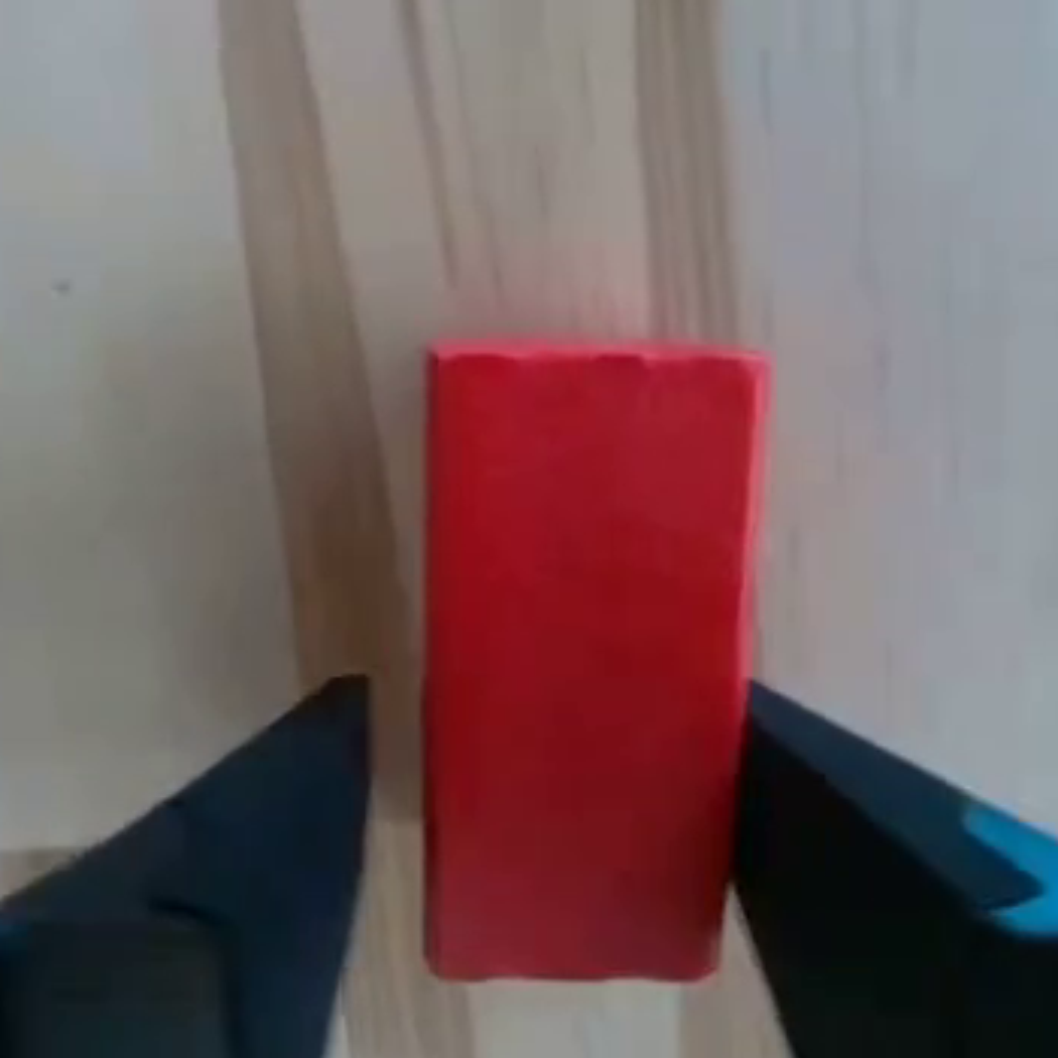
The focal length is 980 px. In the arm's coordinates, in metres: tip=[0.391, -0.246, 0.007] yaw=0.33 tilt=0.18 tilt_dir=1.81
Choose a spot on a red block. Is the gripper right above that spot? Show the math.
Red block: pixel (590, 666)
Spot straight below the gripper: (554, 710)
Offset right in the image ≈ 0.002 m
Offset up in the image ≈ 0.011 m
Image right, in the arm's axes = (cos(yaw), sin(yaw)) = (cos(0.33), sin(0.33)) = (0.946, 0.324)
Image up, in the arm's axes = (-sin(yaw), cos(yaw)) = (-0.324, 0.946)
Move = offset right × image right + offset up × image up = 0.002 × (0.946, 0.324) + 0.011 × (-0.324, 0.946) = (-0.002, 0.011) m
Goal = tip + move = (0.391, -0.246) + (-0.002, 0.011) = (0.389, -0.235) m
Distance to move = √((-0.002)² + 0.011²) = 0.011 m
Lined up (within 0.02 m)? 0.011 < 0.02, so yes
